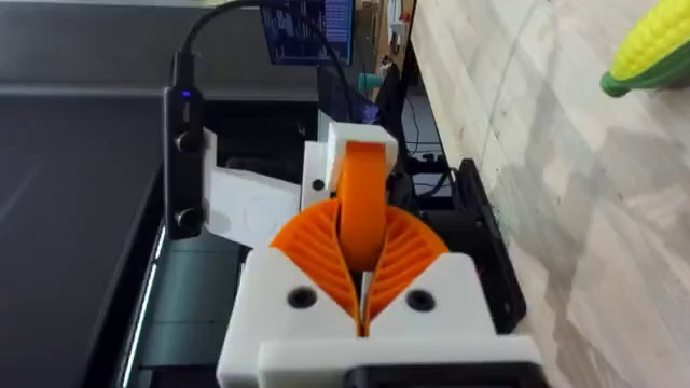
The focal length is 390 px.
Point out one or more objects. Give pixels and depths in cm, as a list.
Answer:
- yellow corn vegetable (652, 44): 18.0 cm

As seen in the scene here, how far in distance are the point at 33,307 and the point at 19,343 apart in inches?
6.80

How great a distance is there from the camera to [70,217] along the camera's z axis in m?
2.32

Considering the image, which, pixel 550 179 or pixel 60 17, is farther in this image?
pixel 60 17

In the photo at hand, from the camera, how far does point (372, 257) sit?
0.462 ft

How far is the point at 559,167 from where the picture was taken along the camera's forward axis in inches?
12.12

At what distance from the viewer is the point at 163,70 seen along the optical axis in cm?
282.6

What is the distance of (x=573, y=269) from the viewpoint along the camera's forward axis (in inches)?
11.37

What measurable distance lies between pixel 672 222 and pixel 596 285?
73 millimetres

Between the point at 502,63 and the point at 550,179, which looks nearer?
the point at 550,179

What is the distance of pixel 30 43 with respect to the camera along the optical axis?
8.450 feet

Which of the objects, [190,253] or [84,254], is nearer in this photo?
[84,254]

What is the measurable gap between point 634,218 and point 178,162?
12.80 inches

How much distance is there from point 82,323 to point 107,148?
1.21 meters

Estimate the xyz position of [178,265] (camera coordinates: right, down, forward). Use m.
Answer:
(-1.171, 0.529, 2.697)

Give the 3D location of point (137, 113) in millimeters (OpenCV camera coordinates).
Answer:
(-1553, -548, 2884)

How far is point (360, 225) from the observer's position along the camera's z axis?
0.14 metres

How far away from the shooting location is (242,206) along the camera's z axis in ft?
1.07
